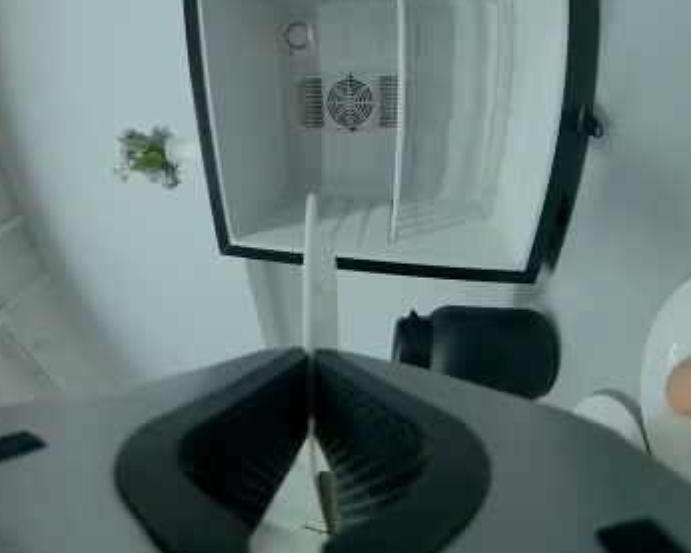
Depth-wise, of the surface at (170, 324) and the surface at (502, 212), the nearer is the surface at (502, 212).
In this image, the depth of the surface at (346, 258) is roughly 16.5 inches.
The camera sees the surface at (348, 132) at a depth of 19.9 inches.
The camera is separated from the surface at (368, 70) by 17.1 inches.
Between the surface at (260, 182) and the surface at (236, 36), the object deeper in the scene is the surface at (260, 182).
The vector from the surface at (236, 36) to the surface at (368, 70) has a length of 9.0 inches.
